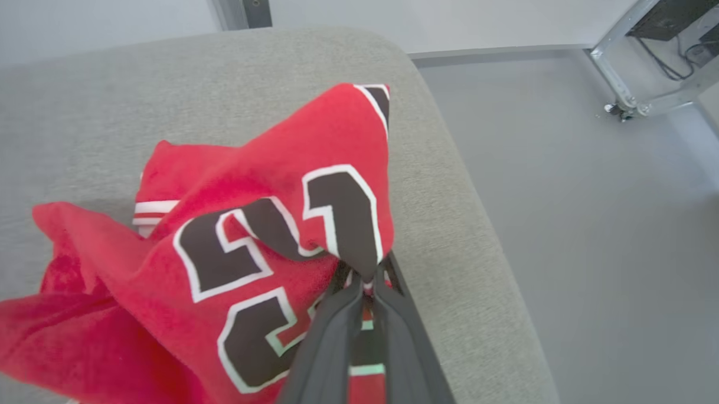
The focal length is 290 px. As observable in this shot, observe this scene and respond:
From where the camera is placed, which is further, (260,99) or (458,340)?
(260,99)

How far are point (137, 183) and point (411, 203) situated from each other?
21.6cm

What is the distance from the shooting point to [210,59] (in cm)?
29.4

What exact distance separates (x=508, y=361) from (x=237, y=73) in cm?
34.2

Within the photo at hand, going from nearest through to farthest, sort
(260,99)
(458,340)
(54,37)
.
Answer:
(458,340), (260,99), (54,37)

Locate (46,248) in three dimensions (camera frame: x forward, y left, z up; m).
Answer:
(0.198, 0.220, -0.033)

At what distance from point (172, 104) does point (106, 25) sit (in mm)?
295

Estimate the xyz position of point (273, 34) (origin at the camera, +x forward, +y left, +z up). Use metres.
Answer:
(0.312, 0.094, 0.181)

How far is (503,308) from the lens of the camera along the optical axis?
0.709 ft

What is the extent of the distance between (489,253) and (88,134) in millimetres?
346

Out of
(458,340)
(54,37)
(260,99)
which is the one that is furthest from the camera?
(54,37)

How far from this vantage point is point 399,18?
1.989 feet

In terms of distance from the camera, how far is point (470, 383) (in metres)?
0.196

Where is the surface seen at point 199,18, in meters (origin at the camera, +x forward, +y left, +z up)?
(0.439, 0.246, 0.283)

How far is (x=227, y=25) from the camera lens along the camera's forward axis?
1.509 feet

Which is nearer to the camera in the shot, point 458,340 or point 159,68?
point 458,340

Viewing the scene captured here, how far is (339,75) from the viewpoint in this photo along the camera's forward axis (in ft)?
0.935

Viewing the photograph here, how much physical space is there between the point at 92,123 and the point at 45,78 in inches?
3.71

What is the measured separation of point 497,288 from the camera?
0.221 meters

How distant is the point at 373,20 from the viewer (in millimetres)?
596

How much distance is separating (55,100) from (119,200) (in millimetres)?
140

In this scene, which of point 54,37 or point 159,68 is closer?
point 159,68

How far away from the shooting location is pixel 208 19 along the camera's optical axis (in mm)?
444
